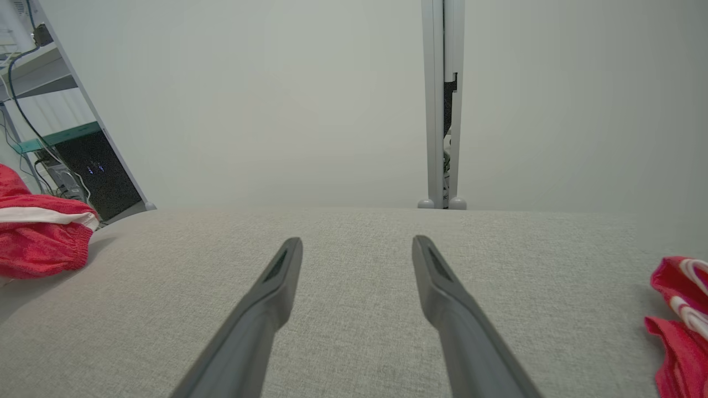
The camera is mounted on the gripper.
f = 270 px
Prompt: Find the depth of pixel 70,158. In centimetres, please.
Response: approximately 135.8 centimetres

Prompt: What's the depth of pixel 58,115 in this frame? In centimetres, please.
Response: approximately 198.8 centimetres

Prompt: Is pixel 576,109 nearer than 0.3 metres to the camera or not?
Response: no

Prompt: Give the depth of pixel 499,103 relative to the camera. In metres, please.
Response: approximately 0.507 metres

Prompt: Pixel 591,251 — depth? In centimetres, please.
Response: approximately 24.2 centimetres

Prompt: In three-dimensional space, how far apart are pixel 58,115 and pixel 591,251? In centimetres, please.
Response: approximately 316.5 centimetres

